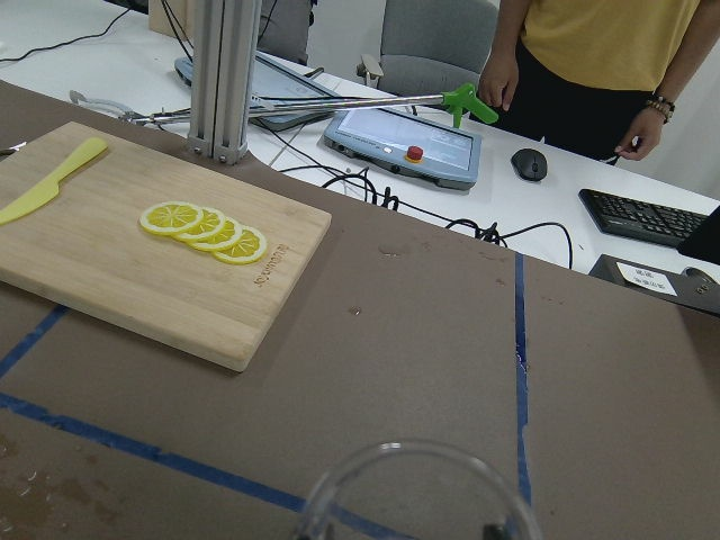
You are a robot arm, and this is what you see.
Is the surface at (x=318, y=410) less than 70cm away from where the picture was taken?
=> yep
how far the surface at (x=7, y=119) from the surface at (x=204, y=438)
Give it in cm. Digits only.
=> 49.0
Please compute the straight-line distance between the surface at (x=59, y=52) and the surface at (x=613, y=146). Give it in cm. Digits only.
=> 125.8
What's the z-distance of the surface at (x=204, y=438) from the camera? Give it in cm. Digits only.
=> 37.1
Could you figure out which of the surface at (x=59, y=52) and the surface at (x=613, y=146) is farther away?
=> surface at (x=613, y=146)
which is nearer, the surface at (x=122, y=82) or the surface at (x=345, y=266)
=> surface at (x=345, y=266)
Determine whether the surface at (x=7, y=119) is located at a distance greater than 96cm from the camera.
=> nope
